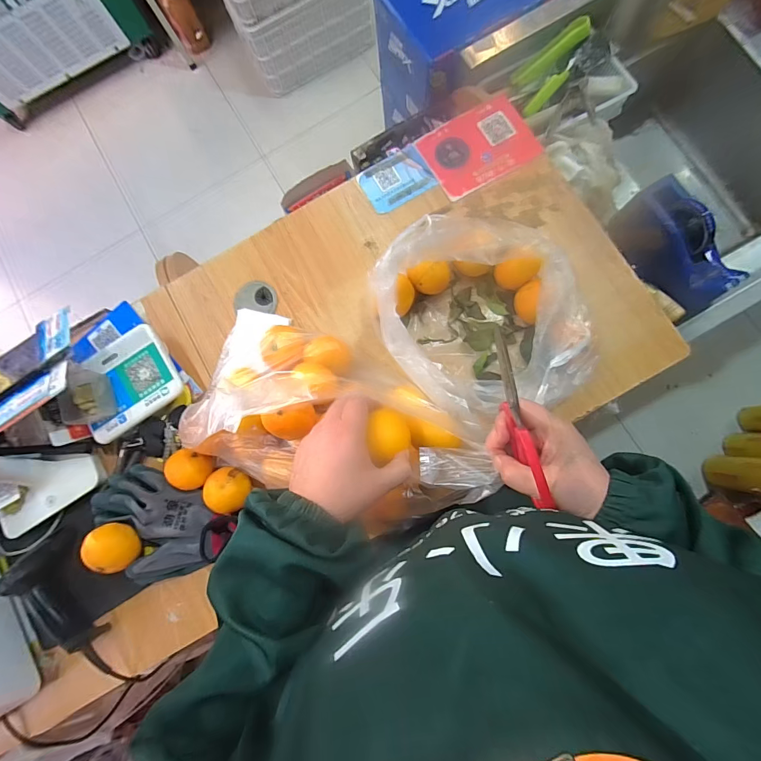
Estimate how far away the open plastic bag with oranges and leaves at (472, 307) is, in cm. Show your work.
Edges: (378, 316), (587, 316)
Real size ≈ 26.1 cm
Size in pixels = 587 − 378 = 209 px
Focal length ≈ 380 px
Distance from the camera = focal length × real size ÷ size in pixels = 380 × 26.1 ÷ 209 = 47.5 cm
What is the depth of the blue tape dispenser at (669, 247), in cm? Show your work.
Edges: (635, 194), (716, 300)
Real size ≈ 20.3 cm
Size in pixels = √((716 − 635)² + (300 − 194)²) = 133 px
Distance from the camera = focal length × real size ÷ size in pixels = 380 × 20.3 ÷ 133 = 58.0 cm
